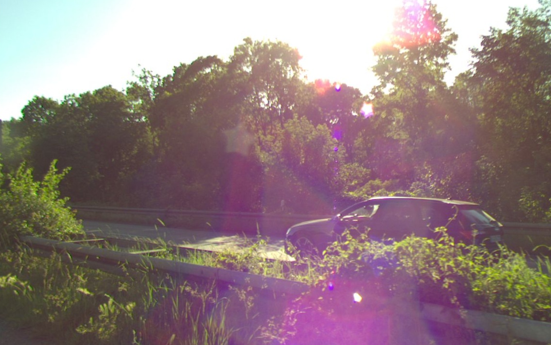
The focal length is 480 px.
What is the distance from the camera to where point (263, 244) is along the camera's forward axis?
1564 centimetres

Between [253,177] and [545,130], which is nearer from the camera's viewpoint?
[253,177]

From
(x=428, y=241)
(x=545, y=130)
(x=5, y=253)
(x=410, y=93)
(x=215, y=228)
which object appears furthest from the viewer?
(x=410, y=93)

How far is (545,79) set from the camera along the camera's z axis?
2550 cm

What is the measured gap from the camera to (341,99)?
259ft

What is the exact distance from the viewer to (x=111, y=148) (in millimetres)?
51480

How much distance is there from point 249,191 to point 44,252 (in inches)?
692

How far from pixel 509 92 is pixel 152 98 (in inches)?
2042

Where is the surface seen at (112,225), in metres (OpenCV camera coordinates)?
(-9.05, 2.89, 28.23)

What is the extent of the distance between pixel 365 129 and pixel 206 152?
4103 centimetres

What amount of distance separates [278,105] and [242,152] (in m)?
31.0

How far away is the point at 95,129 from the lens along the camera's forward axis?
53.3m

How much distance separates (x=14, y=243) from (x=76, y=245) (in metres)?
1.91

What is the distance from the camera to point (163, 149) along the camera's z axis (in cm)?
5449

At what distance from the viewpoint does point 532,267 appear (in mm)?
6981

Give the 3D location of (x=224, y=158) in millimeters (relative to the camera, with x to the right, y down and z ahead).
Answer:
(-2659, -735, 26468)

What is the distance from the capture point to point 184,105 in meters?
51.5

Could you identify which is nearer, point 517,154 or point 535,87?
point 517,154

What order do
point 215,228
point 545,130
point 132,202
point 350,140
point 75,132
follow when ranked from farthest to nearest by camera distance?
point 350,140 > point 75,132 > point 132,202 > point 545,130 > point 215,228

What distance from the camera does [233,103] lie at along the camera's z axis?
52.9 metres

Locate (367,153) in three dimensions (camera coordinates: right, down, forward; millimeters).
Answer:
(14599, -2828, 75178)

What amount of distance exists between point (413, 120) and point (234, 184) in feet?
62.9
